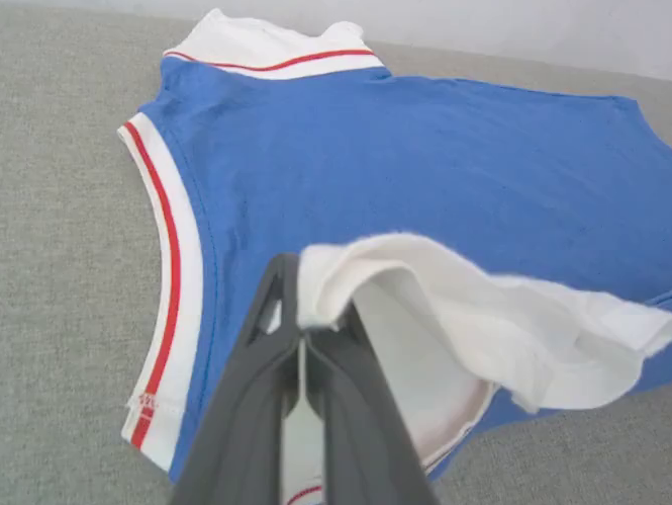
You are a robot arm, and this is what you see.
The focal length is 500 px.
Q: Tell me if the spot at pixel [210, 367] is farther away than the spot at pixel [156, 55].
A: no
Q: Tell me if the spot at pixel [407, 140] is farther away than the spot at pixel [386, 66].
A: no
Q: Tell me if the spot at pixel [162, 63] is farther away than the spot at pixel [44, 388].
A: yes
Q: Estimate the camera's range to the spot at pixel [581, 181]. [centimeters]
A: 37.5 cm
